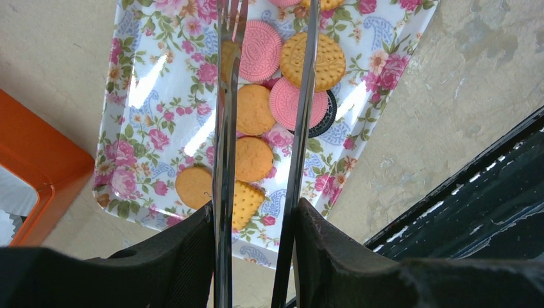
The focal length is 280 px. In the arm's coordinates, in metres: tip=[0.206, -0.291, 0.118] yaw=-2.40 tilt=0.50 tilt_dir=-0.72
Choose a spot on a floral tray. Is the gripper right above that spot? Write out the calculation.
Floral tray: pixel (159, 102)
Going straight down, the gripper lands at: (272, 150)
Gap right in the image: about -0.098 m
Gap up in the image: about 0.038 m
Image right, in the arm's axes = (cos(yaw), sin(yaw)) = (cos(-2.40), sin(-2.40)) = (-0.737, -0.675)
Image up, in the arm's axes = (-sin(yaw), cos(yaw)) = (0.675, -0.737)
Move = gap right * image right + gap up * image up = -0.098 * (-0.737, -0.675) + 0.038 * (0.675, -0.737) = (0.098, 0.038) m
Target = tip + move = (0.206, -0.291) + (0.098, 0.038) = (0.304, -0.253) m
Distance to move = sqrt(0.098^2 + 0.038^2) = 0.105 m
Lined up (within 0.02 m)? 0.105 >= 0.02, so no
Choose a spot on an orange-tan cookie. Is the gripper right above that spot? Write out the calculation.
Orange-tan cookie: pixel (255, 121)
Going straight down, the gripper lands at: (272, 150)
Gap right in the image: about -0.015 m
Gap up in the image: about 0.024 m
Image right, in the arm's axes = (cos(yaw), sin(yaw)) = (cos(-2.40), sin(-2.40)) = (-0.737, -0.675)
Image up, in the arm's axes = (-sin(yaw), cos(yaw)) = (0.675, -0.737)
Move = gap right * image right + gap up * image up = -0.015 * (-0.737, -0.675) + 0.024 * (0.675, -0.737) = (0.027, -0.008) m
Target = tip + move = (0.206, -0.291) + (0.027, -0.008) = (0.233, -0.299) m
Distance to move = sqrt(0.027^2 + (-0.008)^2) = 0.028 m
Lined up (within 0.02 m)? 0.028 >= 0.02, so no
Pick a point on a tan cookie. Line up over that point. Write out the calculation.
Tan cookie: pixel (254, 152)
Going straight down, the gripper lands at: (272, 150)
Gap right in the image: about -0.016 m
Gap up in the image: about -0.003 m
Image right, in the arm's axes = (cos(yaw), sin(yaw)) = (cos(-2.40), sin(-2.40)) = (-0.737, -0.675)
Image up, in the arm's axes = (-sin(yaw), cos(yaw)) = (0.675, -0.737)
Move = gap right * image right + gap up * image up = -0.016 * (-0.737, -0.675) + (-0.003) * (0.675, -0.737) = (0.010, 0.013) m
Target = tip + move = (0.206, -0.291) + (0.010, 0.013) = (0.216, -0.278) m
Distance to move = sqrt(0.010^2 + 0.013^2) = 0.016 m
Lined up before the move (within 0.02 m)? 0.016 < 0.02, so yes
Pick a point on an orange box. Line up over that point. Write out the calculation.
Orange box: pixel (42, 157)
Going straight down, the gripper lands at: (272, 150)
Gap right in the image: about -0.186 m
Gap up in the image: about -0.003 m
Image right, in the arm's axes = (cos(yaw), sin(yaw)) = (cos(-2.40), sin(-2.40)) = (-0.737, -0.675)
Image up, in the arm's axes = (-sin(yaw), cos(yaw)) = (0.675, -0.737)
Move = gap right * image right + gap up * image up = -0.186 * (-0.737, -0.675) + (-0.003) * (0.675, -0.737) = (0.135, 0.128) m
Target = tip + move = (0.206, -0.291) + (0.135, 0.128) = (0.341, -0.163) m
Distance to move = sqrt(0.135^2 + 0.128^2) = 0.186 m
Lined up before the move (within 0.02 m)? 0.186 >= 0.02, so no
